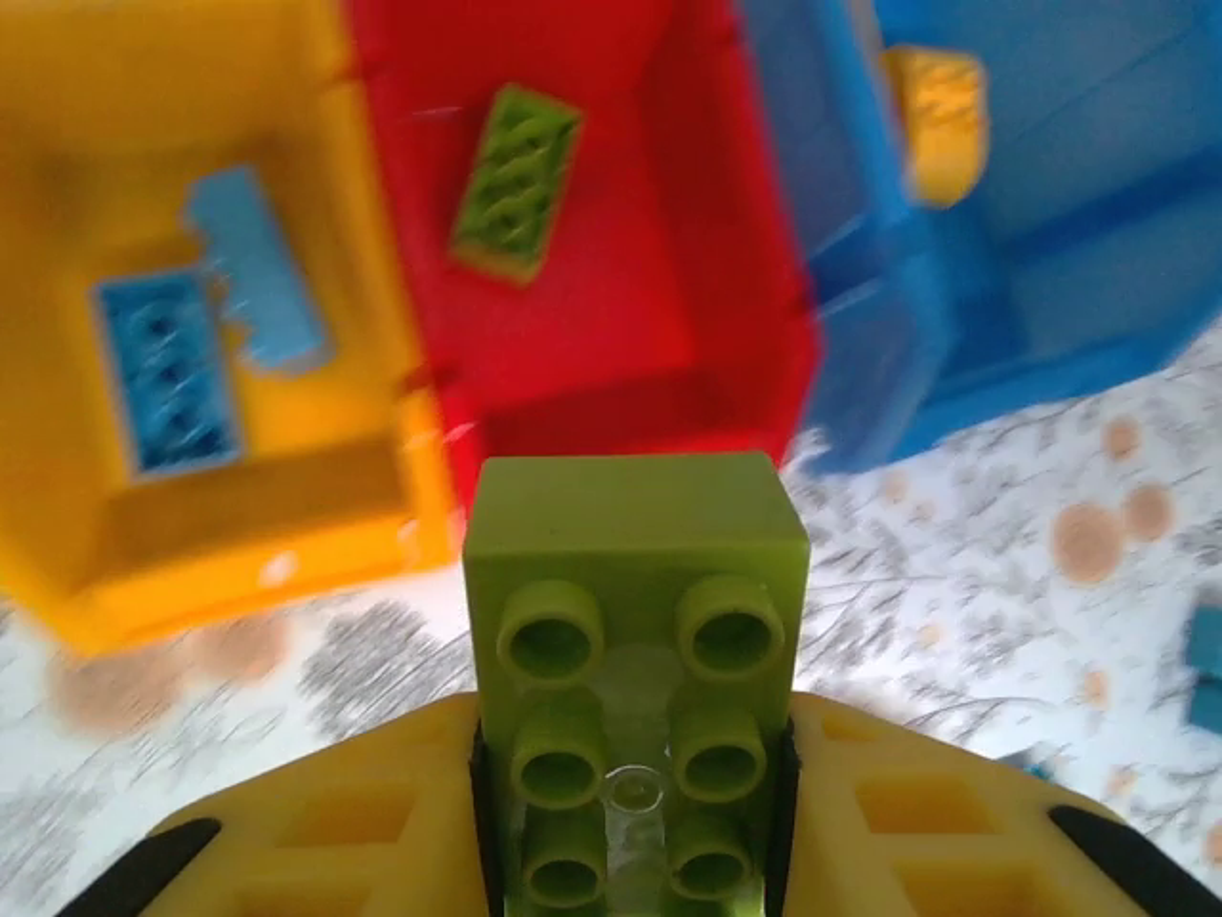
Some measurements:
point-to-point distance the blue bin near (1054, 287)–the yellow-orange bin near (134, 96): 354 mm
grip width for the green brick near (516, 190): 32 mm
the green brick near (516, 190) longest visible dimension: 67 mm
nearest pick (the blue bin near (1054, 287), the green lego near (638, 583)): the green lego
